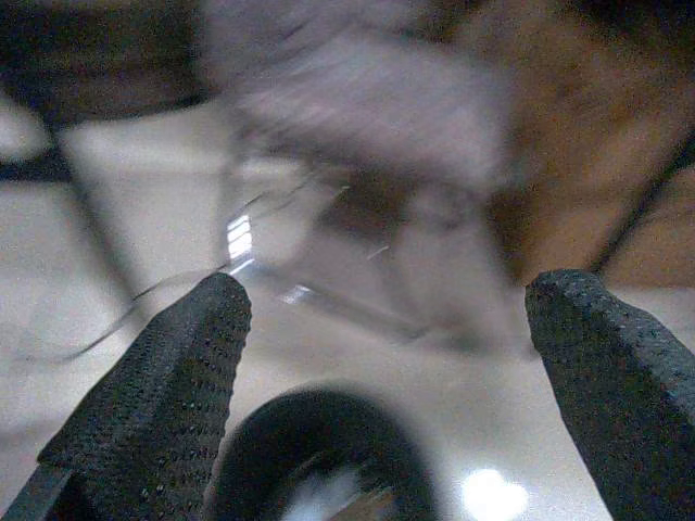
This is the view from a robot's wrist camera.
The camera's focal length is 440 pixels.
Question: How much larger is the depth of pixel (484,182) than that of pixel (210,296) (mm)?
Answer: 490

Question: Can you tell me whether pixel (476,429) or pixel (169,456) is closer to the camera?
Answer: pixel (169,456)

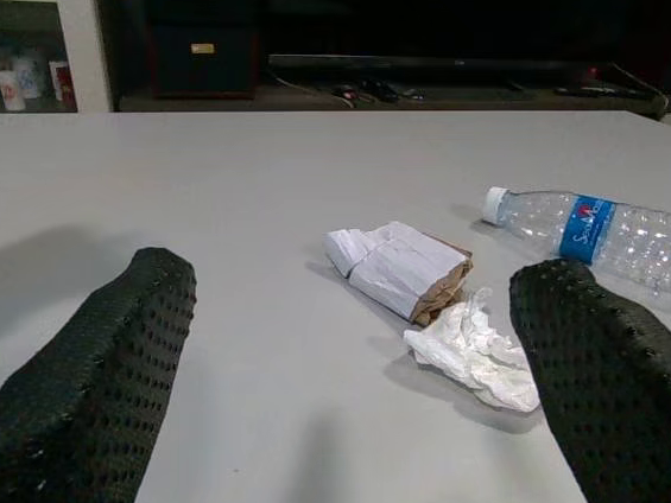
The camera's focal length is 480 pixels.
Question: How much larger is the depth of pixel (448,246) than that of pixel (141,406) (mm)?
Answer: 215

Question: Can you tell me whether pixel (651,439) or pixel (124,106) is closer to the camera?
Answer: pixel (651,439)

